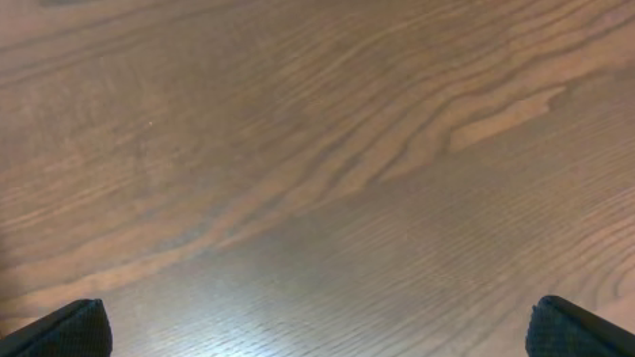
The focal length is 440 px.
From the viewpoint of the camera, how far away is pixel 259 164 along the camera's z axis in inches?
14.97

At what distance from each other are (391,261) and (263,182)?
13.0 cm

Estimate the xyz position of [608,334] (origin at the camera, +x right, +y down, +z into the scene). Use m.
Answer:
(0.048, 0.026, 0.073)

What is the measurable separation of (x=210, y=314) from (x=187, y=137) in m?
0.152

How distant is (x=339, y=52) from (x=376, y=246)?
173mm

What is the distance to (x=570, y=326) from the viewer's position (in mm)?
81

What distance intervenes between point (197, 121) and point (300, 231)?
0.130 meters

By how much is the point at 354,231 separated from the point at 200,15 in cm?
23.1

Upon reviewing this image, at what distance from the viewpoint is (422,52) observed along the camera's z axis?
1.281 feet

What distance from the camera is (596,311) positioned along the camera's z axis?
1.295ft

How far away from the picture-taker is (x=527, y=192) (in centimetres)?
39.3

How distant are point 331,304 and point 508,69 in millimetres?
262

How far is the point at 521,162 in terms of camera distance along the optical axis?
0.393m

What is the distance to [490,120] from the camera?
15.45 inches

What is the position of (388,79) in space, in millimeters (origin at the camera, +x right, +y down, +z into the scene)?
(63, -88, 388)

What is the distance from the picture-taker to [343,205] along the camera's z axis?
38.3 cm

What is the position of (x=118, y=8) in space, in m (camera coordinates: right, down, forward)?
(-0.172, -0.147, 0.376)

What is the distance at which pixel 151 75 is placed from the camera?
0.377 meters
